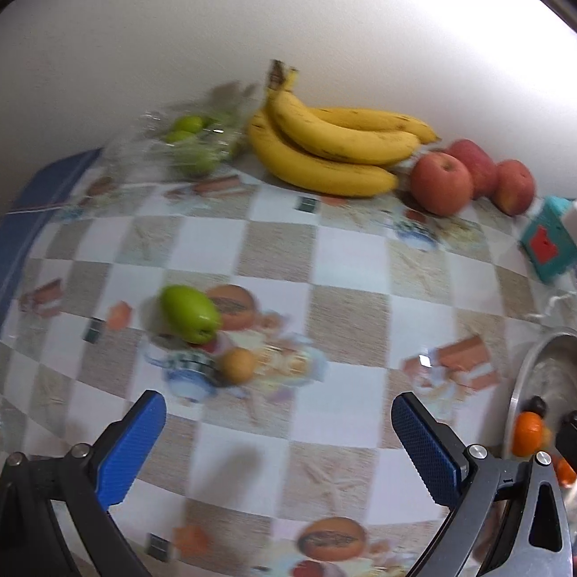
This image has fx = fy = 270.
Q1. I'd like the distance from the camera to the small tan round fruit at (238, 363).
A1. 18.1 centimetres from the camera.

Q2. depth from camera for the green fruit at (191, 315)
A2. Somewhere near 18.5 centimetres.

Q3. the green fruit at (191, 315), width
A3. About 3.6 centimetres across.

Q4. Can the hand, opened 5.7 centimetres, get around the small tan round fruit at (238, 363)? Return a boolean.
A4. true

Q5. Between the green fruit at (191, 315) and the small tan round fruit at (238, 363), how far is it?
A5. Around 4.7 centimetres.

